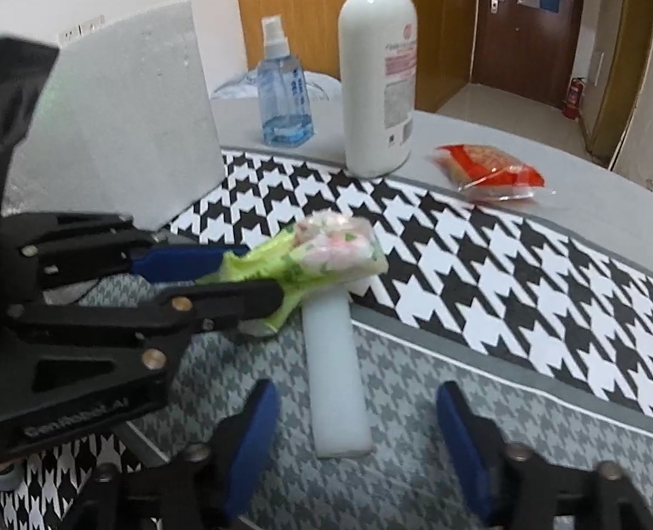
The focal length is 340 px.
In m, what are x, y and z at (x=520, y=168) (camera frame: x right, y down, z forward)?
(0.135, -0.073, 0.204)

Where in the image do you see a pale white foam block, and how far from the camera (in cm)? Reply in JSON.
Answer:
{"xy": [337, 371], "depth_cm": 13.3}

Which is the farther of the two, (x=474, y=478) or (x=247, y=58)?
(x=247, y=58)

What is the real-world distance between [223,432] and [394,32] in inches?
8.89

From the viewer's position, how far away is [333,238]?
0.138 m

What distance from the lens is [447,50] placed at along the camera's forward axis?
79.68 inches

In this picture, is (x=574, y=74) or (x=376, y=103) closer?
(x=376, y=103)

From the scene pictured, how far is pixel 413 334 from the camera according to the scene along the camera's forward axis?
0.499ft

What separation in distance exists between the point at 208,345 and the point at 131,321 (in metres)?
0.074

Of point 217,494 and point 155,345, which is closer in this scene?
point 217,494

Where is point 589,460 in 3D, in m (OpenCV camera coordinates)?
(0.114, 0.082, 0.093)

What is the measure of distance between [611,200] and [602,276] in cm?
12.1

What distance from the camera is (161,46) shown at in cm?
16.7

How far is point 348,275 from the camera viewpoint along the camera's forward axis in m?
0.141

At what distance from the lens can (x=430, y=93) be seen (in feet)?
6.648

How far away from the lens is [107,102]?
0.158m

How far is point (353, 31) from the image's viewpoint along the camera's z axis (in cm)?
17.4

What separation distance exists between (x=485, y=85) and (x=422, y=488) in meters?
3.804
